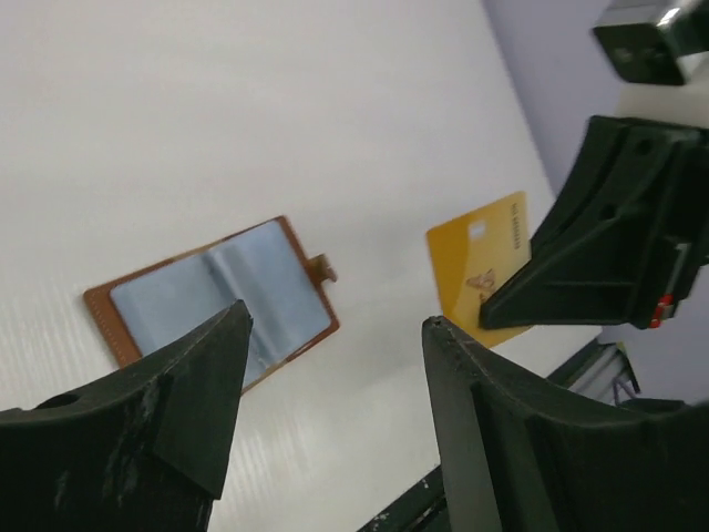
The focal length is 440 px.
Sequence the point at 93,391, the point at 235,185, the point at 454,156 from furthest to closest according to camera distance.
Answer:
the point at 454,156 → the point at 235,185 → the point at 93,391

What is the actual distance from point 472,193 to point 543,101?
328mm

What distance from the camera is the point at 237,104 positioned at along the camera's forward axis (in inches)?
14.04

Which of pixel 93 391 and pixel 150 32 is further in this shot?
pixel 150 32

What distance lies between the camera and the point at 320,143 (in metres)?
0.407

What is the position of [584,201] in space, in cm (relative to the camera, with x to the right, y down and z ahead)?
(11.7, -3.6, 22.1)

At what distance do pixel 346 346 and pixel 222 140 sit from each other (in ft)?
0.634

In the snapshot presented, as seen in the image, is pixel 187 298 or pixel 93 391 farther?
pixel 187 298

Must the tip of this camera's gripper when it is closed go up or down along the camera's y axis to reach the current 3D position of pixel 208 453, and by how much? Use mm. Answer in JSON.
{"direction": "down", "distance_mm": 27}

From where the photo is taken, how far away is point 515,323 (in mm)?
226

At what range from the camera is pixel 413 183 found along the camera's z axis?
0.483m

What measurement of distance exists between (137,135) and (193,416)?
0.261 meters

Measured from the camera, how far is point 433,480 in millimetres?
390

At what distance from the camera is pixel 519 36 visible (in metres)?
0.765

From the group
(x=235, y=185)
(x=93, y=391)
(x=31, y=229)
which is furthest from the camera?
(x=235, y=185)

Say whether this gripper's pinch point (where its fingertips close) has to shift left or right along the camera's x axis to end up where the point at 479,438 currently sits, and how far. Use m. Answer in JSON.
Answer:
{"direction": "right", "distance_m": 0.031}

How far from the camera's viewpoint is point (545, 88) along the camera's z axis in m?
0.747

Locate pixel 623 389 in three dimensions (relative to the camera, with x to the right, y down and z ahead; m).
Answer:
(0.439, 0.195, 0.709)

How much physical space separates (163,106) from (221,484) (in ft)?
0.934

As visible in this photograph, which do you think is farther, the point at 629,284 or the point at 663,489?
the point at 629,284

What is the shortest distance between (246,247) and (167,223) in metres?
0.057

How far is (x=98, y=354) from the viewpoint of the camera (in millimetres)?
247

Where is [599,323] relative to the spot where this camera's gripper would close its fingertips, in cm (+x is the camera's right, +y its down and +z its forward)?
(13.7, 0.9, 8.3)

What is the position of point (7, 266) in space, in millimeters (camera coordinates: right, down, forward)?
(-189, -3, 231)

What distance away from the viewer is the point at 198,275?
0.290m

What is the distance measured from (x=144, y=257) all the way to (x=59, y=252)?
0.046 m

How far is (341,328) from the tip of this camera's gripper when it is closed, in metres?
0.218
